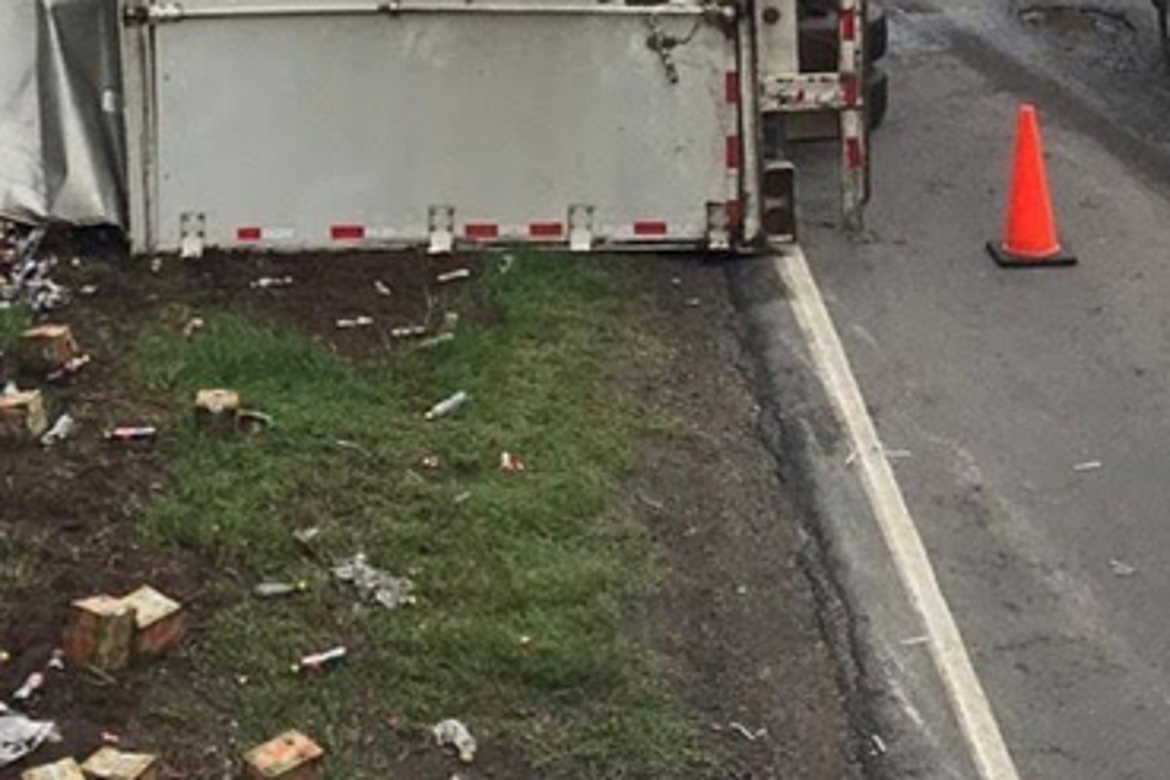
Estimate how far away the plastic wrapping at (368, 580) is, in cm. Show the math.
Opposite edges: (336, 560), (409, 605)
Physical size: about 27.2 cm
Size in pixels = sqrt((409 - 336)^2 + (605 - 560)^2) = 86 px
Focal length: about 2620 px
Distance = focal length * physical size / size in pixels = 2620 * 27.2 / 86 = 828.7 cm
